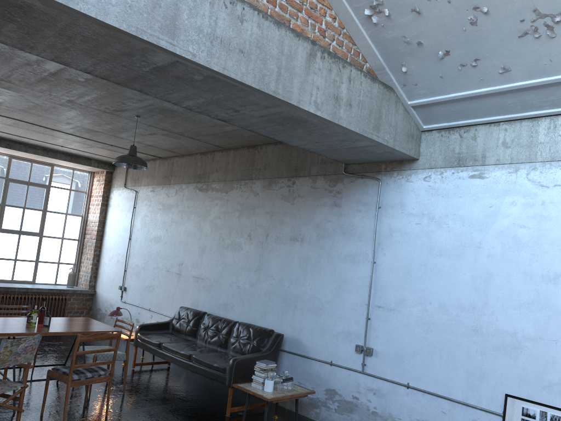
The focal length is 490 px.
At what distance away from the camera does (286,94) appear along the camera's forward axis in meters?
4.29

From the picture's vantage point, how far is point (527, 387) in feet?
15.3

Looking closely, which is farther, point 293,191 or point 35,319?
point 293,191

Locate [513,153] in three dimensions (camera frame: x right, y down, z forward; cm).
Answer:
(244, -60, 509)

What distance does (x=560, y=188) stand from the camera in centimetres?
472

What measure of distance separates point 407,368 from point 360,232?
5.76 ft

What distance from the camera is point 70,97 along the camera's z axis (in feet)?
21.6

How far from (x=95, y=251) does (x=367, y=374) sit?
314 inches

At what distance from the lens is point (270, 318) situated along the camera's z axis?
7259mm

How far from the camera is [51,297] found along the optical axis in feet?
35.1

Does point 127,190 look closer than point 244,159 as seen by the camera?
No

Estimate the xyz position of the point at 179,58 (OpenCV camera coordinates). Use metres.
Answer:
(-0.75, -1.12, 3.60)

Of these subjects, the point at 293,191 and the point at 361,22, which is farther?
the point at 293,191

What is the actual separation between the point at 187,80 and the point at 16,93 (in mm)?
3948

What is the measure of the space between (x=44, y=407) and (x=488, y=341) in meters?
4.92

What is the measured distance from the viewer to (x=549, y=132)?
16.0 ft

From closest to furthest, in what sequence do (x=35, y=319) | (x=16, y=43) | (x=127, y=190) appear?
1. (x=16, y=43)
2. (x=35, y=319)
3. (x=127, y=190)

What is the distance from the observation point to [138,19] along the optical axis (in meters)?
3.30

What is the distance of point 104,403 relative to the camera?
20.1 feet

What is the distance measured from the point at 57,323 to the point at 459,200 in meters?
5.22

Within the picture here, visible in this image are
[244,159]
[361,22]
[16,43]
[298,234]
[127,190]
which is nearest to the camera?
[16,43]

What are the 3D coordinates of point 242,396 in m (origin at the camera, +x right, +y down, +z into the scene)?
(-0.56, 2.72, 7.12)

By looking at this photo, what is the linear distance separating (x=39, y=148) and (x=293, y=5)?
818cm
